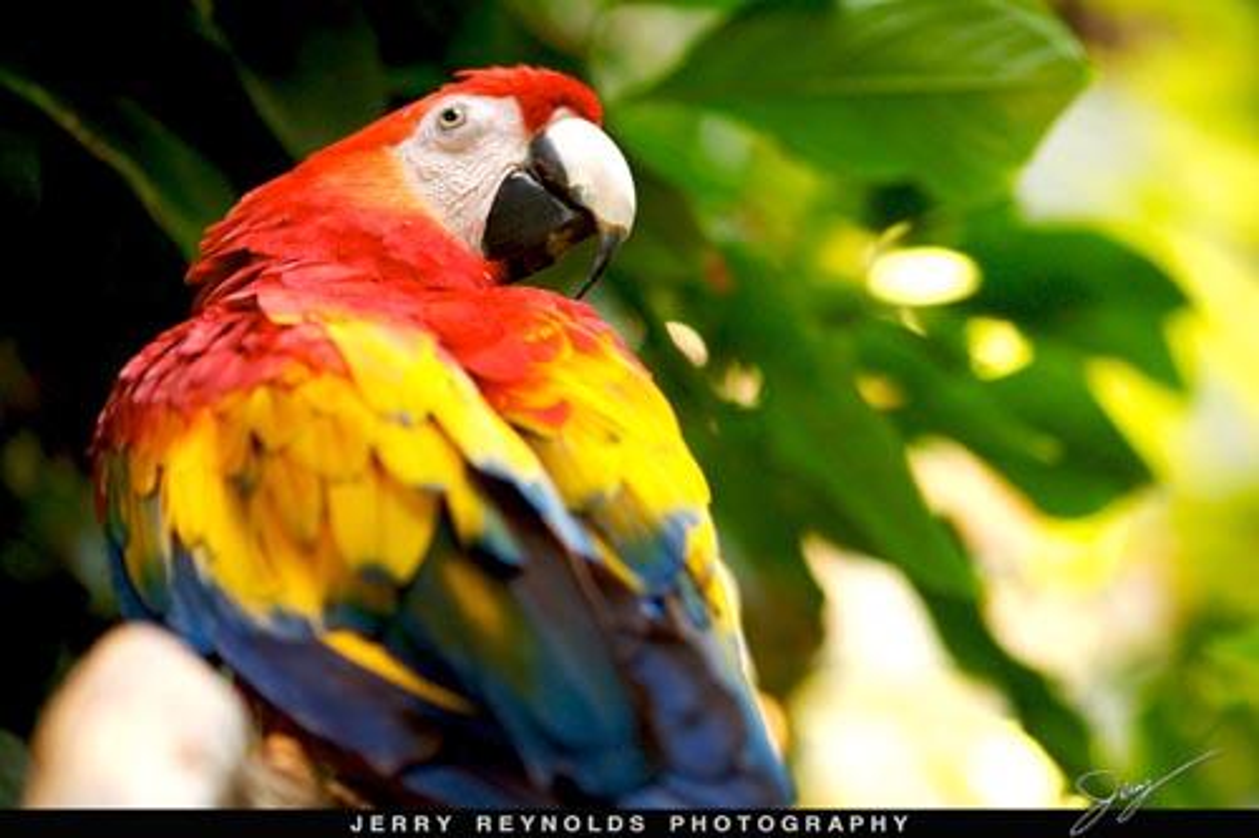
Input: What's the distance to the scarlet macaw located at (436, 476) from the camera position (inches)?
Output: Roughly 43.4 in.
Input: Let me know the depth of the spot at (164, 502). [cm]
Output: Roughly 113.4 cm.
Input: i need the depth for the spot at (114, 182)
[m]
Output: Roughly 1.369 m.
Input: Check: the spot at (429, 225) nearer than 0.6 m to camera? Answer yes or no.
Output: No.
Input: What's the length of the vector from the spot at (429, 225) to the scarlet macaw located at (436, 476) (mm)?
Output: Roughly 199 mm.
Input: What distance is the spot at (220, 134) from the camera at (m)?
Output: Roughly 1.400 m.
